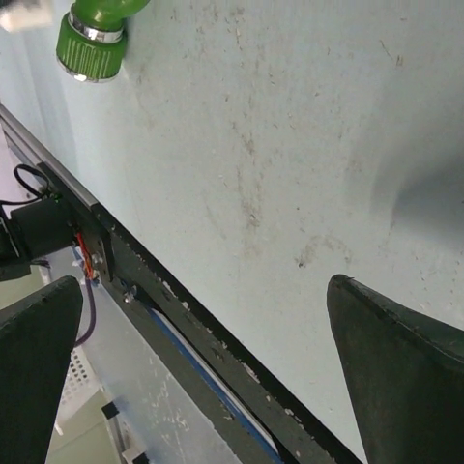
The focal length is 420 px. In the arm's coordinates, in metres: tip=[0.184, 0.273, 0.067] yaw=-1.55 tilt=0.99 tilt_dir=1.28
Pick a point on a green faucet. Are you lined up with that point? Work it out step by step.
Green faucet: pixel (91, 45)
Where the gripper would land, going straight down: (320, 225)
Error right in the image ≈ -0.148 m
Error up in the image ≈ 0.053 m
Image right, in the arm's axes = (cos(yaw), sin(yaw)) = (cos(-1.55), sin(-1.55)) = (0.021, -1.000)
Image up, in the arm's axes = (-sin(yaw), cos(yaw)) = (1.000, 0.021)
Move = error right × image right + error up × image up = -0.148 × (0.021, -1.000) + 0.053 × (1.000, 0.021) = (0.050, 0.149) m
Goal = tip + move = (0.184, 0.273) + (0.050, 0.149) = (0.234, 0.422) m
Distance to move = √(0.050² + 0.149²) = 0.157 m
Lined up (within 0.02 m)? 0.157 ≥ 0.02, so no
